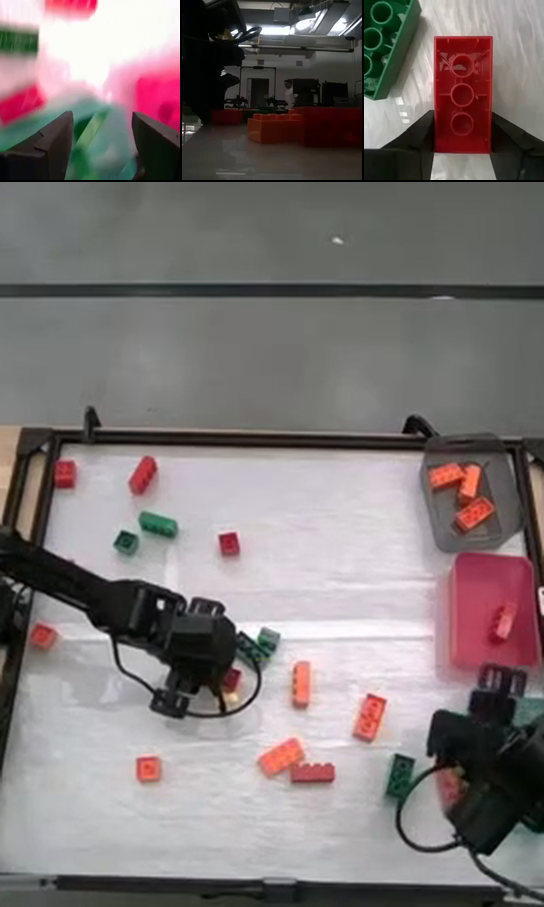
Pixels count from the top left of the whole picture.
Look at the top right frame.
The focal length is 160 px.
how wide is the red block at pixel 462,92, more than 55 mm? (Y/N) N.
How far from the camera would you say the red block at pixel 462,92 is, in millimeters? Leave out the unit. 89
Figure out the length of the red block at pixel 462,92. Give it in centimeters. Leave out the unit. 6.2
